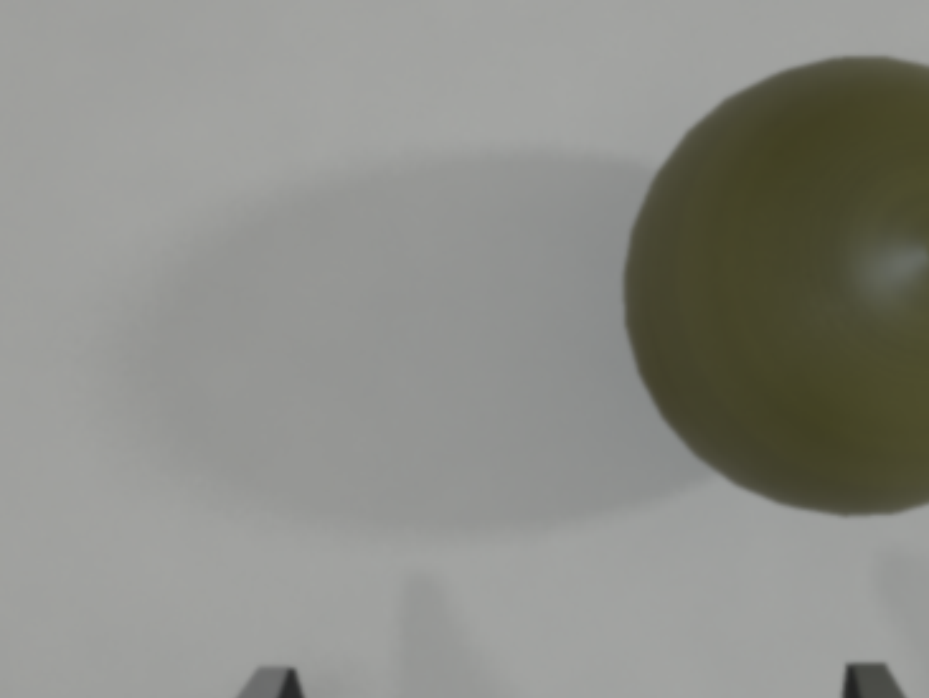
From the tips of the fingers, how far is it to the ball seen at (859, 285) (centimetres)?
Approx. 6.4 centimetres
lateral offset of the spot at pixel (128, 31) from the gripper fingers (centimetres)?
Left 8.0 centimetres
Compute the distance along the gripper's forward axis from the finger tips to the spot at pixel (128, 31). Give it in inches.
Approx. 3.5 inches
